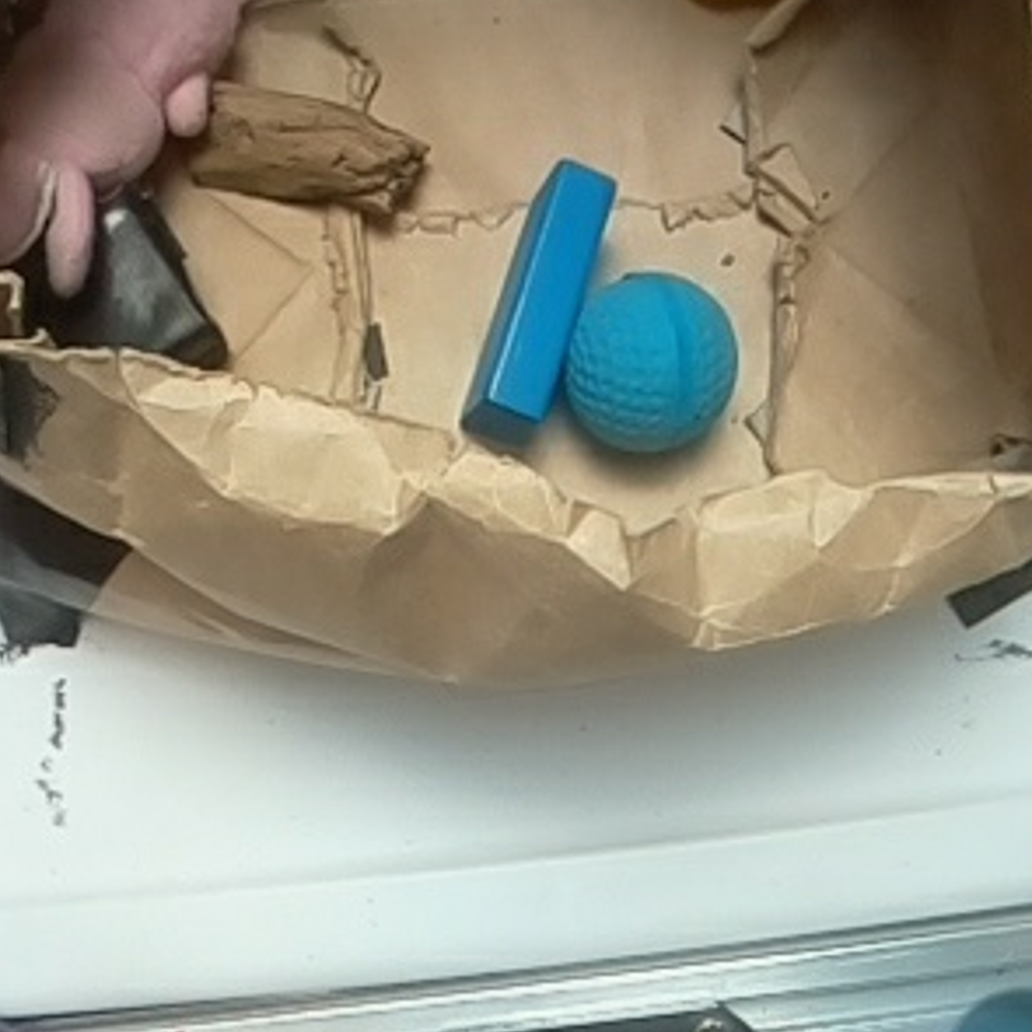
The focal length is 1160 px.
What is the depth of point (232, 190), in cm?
28.7
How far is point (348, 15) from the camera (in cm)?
29.0
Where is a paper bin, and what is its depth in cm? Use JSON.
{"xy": [453, 519], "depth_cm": 16.8}
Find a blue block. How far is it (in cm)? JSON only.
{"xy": [543, 295], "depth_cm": 26.2}
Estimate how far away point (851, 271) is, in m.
0.285
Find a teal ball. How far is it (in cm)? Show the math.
Position in the image: (648, 362)
Endpoints: (652, 271), (652, 456)
Size in pixels = 456 - 271 = 185 px
Physical size ≈ 4.1 cm
Depth = focal length · physical size / size in pixels = 1160 · 4.1 / 185 = 25.7 cm
